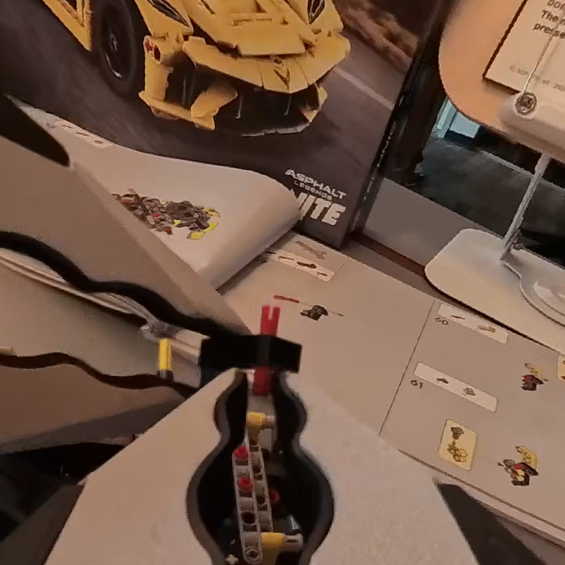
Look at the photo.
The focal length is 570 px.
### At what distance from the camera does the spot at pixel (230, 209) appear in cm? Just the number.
41.2

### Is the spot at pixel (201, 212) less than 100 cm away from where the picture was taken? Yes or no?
yes

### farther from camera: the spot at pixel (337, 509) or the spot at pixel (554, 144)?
spot at pixel (554, 144)

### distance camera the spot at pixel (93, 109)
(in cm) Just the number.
51.6

